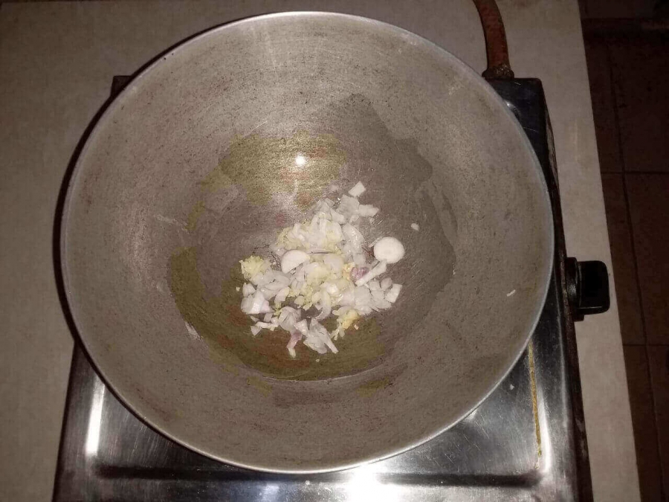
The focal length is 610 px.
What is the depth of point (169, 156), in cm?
43.4
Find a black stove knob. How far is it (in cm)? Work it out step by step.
Location: (586, 288)
Edge pixels: (583, 262), (590, 314)
Apparent size = √((590 − 583)² + (314 − 262)²) = 52 px
Physical size ≈ 3.9 cm
Distance from the camera = focal length × physical size ÷ apparent size = 610 × 3.9 ÷ 52 = 45.8 cm
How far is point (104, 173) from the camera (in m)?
0.400
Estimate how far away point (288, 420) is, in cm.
38.9
